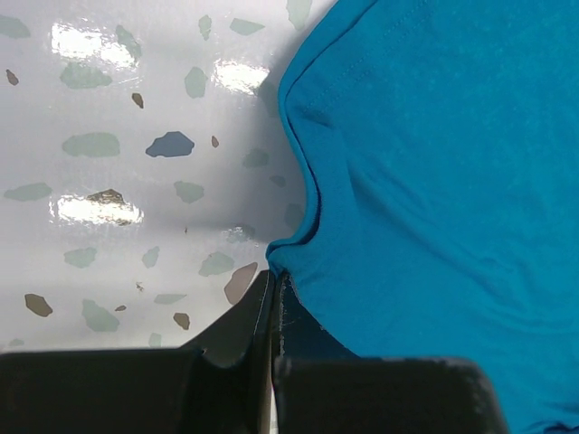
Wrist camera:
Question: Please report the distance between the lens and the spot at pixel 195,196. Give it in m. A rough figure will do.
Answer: 0.16 meters.

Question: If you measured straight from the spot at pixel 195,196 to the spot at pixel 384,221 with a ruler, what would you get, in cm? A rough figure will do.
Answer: 11 centimeters.

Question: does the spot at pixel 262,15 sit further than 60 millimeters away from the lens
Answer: Yes.

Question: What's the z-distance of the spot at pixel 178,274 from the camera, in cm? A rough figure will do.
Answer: 18 centimeters.

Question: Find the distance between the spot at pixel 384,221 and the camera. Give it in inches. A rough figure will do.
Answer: 8 inches.

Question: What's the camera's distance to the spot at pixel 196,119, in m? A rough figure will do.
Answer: 0.15 meters.

